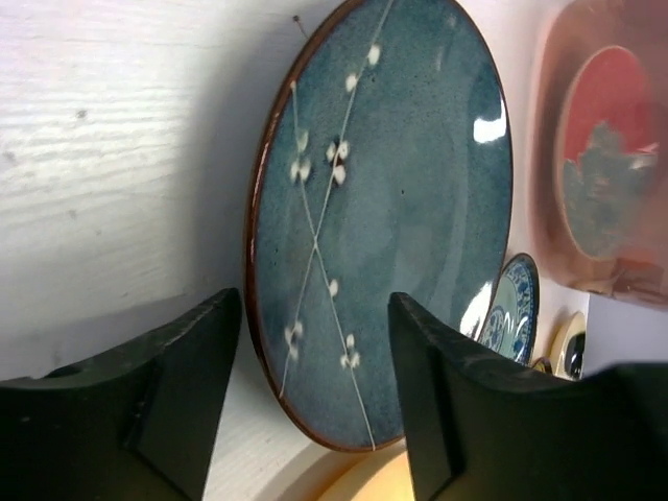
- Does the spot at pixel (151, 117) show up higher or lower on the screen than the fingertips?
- In the photo, the spot at pixel (151, 117) appears higher than the fingertips.
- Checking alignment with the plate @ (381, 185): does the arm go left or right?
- That's right.
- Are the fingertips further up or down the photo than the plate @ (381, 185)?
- The fingertips are further down in the photo.
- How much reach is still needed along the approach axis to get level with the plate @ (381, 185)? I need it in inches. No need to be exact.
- About 3 inches.
